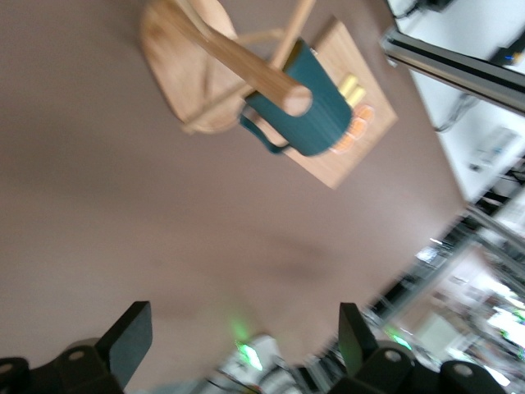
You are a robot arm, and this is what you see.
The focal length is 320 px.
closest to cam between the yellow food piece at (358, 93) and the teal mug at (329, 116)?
The teal mug
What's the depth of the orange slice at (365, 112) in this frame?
0.711 m
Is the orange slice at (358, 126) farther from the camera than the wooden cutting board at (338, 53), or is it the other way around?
The orange slice
